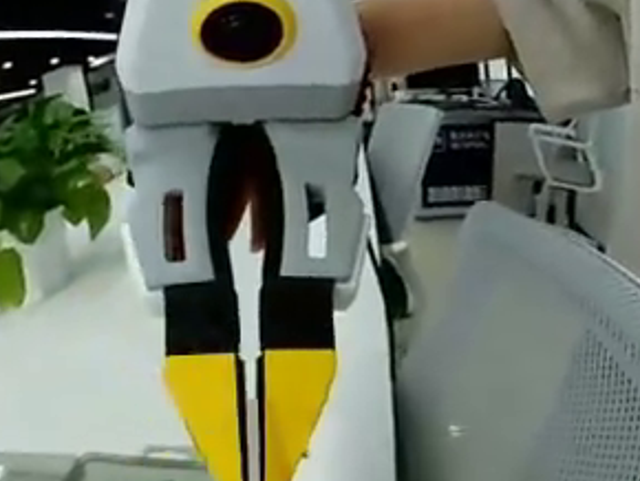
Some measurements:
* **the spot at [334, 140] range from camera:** 6.2 inches
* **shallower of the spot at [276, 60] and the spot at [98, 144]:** the spot at [276, 60]
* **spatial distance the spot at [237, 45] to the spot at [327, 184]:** 2.1 inches
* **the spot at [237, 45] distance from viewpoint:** 4.8 inches
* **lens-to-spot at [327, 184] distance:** 5.9 inches
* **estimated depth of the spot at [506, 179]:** 112.6 inches
